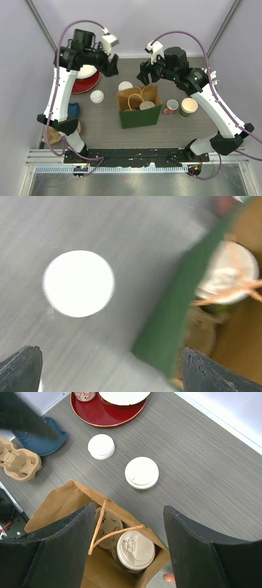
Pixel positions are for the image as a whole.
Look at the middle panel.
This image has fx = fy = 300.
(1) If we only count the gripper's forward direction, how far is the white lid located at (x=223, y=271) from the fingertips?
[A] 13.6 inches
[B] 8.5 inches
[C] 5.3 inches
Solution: [B]
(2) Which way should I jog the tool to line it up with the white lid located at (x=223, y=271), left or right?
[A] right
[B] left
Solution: [A]
